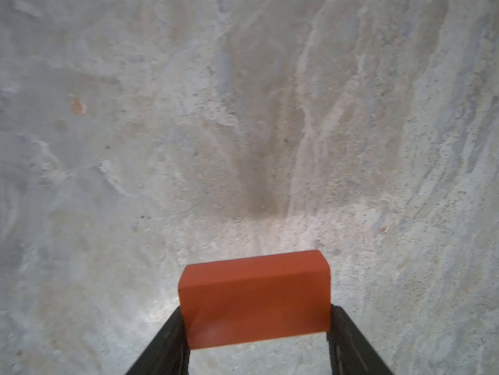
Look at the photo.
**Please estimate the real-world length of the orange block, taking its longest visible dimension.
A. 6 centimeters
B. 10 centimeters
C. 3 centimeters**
A

